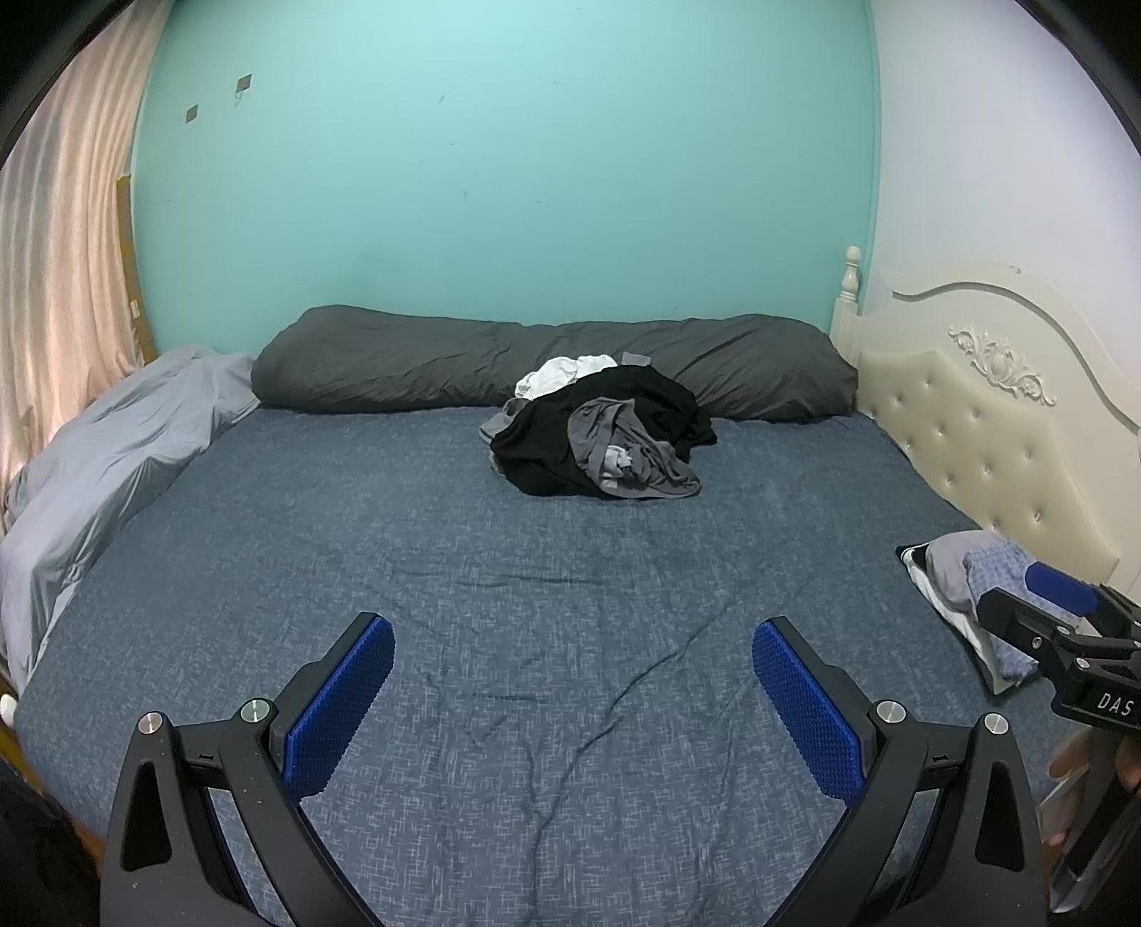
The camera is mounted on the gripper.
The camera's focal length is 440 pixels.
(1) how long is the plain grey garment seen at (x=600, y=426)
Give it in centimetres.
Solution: 25
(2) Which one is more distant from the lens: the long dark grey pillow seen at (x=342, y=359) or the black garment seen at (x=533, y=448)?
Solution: long dark grey pillow
